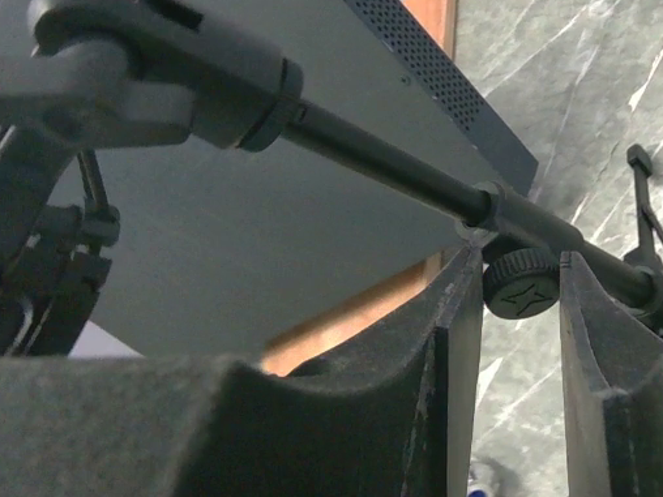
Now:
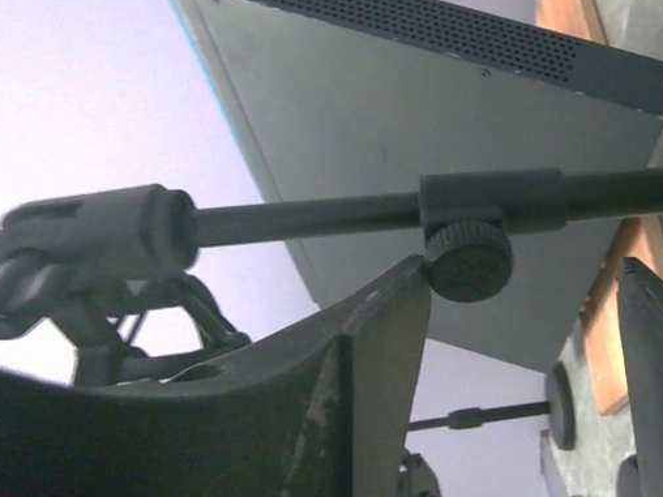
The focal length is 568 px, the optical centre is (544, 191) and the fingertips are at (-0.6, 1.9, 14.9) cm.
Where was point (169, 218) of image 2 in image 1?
[294, 97]
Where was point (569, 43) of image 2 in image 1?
[476, 98]
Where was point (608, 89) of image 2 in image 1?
[494, 156]
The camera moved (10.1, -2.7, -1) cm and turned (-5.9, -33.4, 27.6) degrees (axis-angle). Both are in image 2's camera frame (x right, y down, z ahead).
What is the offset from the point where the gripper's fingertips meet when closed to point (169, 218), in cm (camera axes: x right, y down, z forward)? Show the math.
Match in image 1: (294, 97)
Lens distortion: small
With the camera's turn undone = (294, 97) rotated by (5.9, 33.4, -27.6) degrees = (600, 89)
Parallax in x = 600 - 169 = 431 px
Pixels from centre = 600 - 544 = 56 px
Depth = (focal length * move right - pixels from centre * move ahead) / parallax = (568 * 10.1 - 56 * (-1)) / 431 = (5736.8 - (-56)) / 431 = 5792.8 / 431 = 13.4 cm
Right of the camera = (x - centre x) * depth / focal length = (169 - 544) * 13.4 / 568 = -8.8 cm
Down from the camera = (y - centre y) * depth / focal length = (218 - 191) * 13.4 / 568 = 0.6 cm
Offset = (right, down, depth) - fingertips = (-8.8, 0.6, 13.4) - (-0.6, 1.9, 14.9) = (-8.2, -1.3, -1.5) cm
Between the fingers? no
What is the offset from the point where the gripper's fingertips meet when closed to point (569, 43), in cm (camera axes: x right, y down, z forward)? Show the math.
Match in image 1: (476, 98)
Lens distortion: small
With the camera's turn undone = (476, 98) rotated by (5.9, 33.4, -27.6) degrees = (758, -12)
Parallax in x = 758 - 569 = 189 px
Pixels from centre = 758 - 544 = 214 px
Depth = (focal length * move right - pixels from centre * move ahead) / parallax = (568 * 10.1 - 214 * (-1)) / 189 = (5736.8 - (-214)) / 189 = 5950.8 / 189 = 31.5 cm
Right of the camera = (x - centre x) * depth / focal length = (569 - 544) * 31.5 / 568 = 1.4 cm
Down from the camera = (y - centre y) * depth / focal length = (43 - 191) * 31.5 / 568 = -8.2 cm
Offset = (right, down, depth) - fingertips = (1.4, -8.2, 31.5) - (-0.6, 1.9, 14.9) = (2.0, -10.1, 16.6) cm
Between the fingers? no
